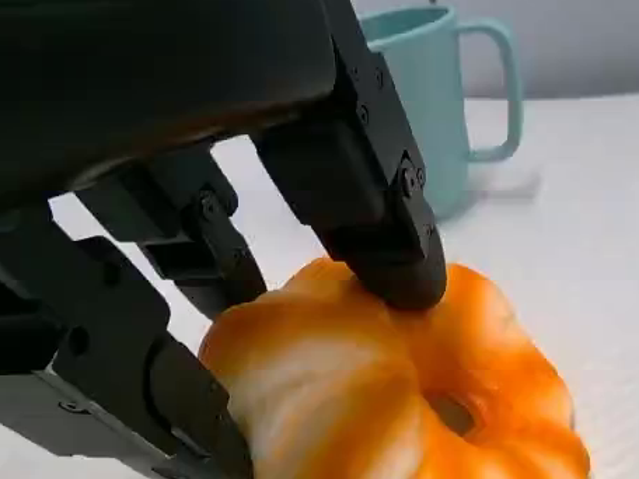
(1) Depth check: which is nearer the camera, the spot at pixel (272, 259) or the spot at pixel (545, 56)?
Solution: the spot at pixel (272, 259)
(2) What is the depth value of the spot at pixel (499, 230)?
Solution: approximately 0.270 m
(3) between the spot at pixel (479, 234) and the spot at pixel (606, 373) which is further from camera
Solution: the spot at pixel (479, 234)
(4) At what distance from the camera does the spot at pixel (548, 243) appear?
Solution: approximately 0.251 m
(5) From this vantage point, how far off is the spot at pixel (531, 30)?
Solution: approximately 0.390 m
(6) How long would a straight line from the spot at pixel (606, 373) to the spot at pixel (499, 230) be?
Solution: approximately 0.101 m
